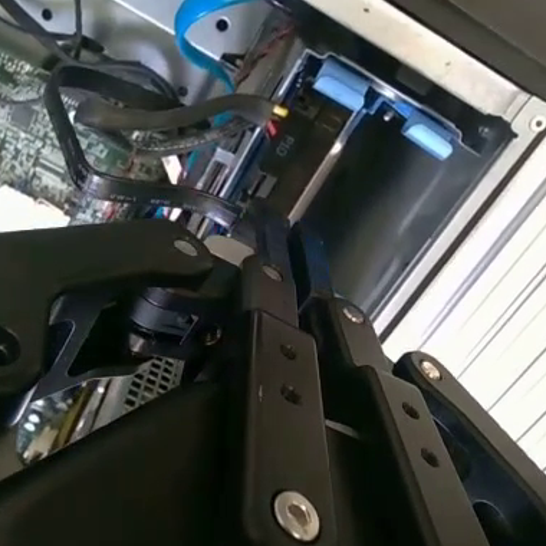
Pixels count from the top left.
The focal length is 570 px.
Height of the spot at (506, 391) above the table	0 cm
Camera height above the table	33 cm
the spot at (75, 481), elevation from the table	29 cm
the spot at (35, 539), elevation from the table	30 cm
